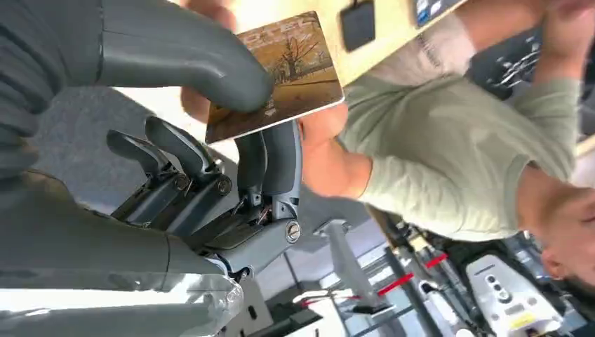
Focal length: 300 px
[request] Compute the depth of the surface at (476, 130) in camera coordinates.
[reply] 55.8 cm
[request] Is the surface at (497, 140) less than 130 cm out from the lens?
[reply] yes
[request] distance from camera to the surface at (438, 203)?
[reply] 49.9 cm
